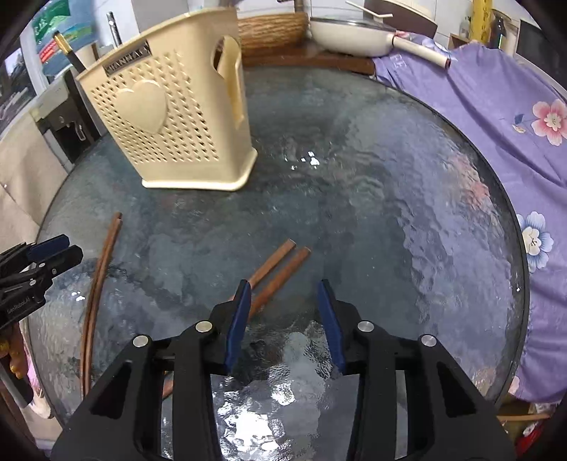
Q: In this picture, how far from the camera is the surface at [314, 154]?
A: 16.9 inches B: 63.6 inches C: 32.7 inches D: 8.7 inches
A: D
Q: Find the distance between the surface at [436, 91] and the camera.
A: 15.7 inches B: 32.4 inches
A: A
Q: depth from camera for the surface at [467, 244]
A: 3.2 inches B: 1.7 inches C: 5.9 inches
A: C
